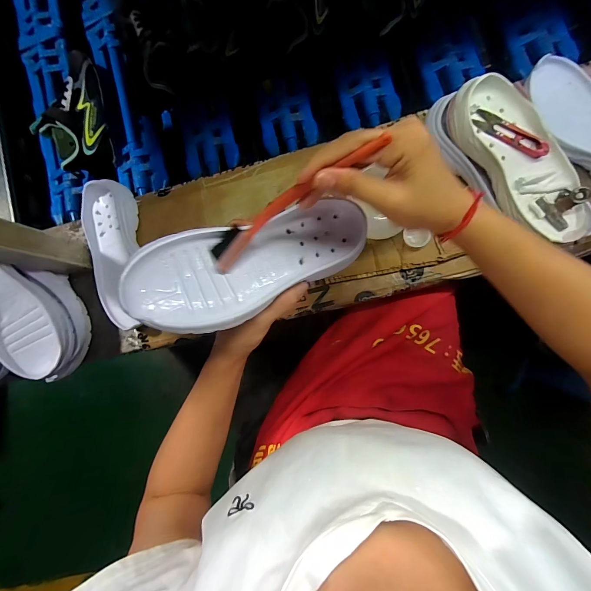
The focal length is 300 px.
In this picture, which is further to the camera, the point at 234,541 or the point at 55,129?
the point at 55,129

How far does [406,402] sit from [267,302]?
266 mm

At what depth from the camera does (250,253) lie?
28.1 cm

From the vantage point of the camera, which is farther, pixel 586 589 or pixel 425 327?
pixel 425 327

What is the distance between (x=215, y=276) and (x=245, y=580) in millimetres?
216

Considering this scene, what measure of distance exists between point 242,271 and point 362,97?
1.374 ft

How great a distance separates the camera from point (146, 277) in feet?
0.791

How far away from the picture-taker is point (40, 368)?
1.338ft

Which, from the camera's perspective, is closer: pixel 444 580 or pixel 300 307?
pixel 444 580

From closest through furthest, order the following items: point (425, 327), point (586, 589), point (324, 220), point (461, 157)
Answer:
point (586, 589), point (324, 220), point (461, 157), point (425, 327)

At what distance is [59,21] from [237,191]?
540 millimetres

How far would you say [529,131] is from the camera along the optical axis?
1.219ft

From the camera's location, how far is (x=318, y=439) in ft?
0.920

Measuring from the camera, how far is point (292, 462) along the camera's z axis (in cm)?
25.1

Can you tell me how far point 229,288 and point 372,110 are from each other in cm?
42.1

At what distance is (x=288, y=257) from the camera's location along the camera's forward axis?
0.293 metres

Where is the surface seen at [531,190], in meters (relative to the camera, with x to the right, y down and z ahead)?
(0.296, -0.132, 0.378)

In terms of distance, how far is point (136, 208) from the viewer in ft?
1.586

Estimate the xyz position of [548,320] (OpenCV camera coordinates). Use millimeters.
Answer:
(216, 21, 257)

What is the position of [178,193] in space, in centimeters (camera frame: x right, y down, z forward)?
(-18.7, -16.4, 48.3)

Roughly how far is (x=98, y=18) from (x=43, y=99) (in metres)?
0.190

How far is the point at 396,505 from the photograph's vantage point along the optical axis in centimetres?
21.2

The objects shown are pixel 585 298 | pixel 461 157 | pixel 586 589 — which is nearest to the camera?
pixel 586 589
